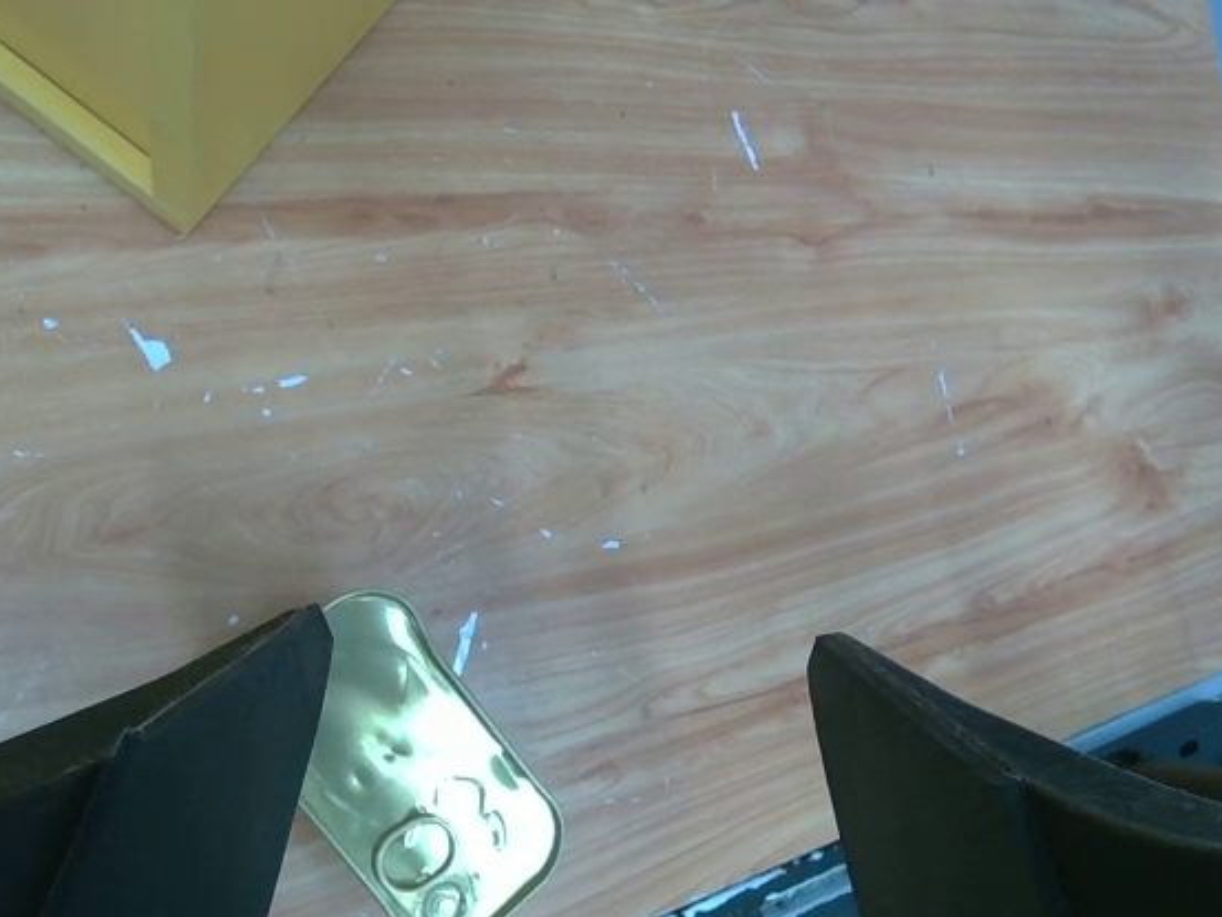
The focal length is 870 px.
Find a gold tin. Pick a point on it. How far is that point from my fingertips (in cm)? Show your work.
Where the fingertips would meet: pixel (566, 646), depth ≈ 14.9 cm
Gold tin: pixel (416, 789), depth ≈ 23.6 cm
Ahead = object depth − fingertip depth = 23.6 − 14.9 = 8.7 cm
Right of the fingertips ≈ -4.1 cm
Down from the fingertips ≈ 5.0 cm
Distance = √(ahead² + right² + down²) = √(8.7² + (-4.1)² + 5.0²) = 10.8 cm
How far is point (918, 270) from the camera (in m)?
0.40
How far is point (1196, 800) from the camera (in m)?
0.08
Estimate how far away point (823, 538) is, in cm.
36.2
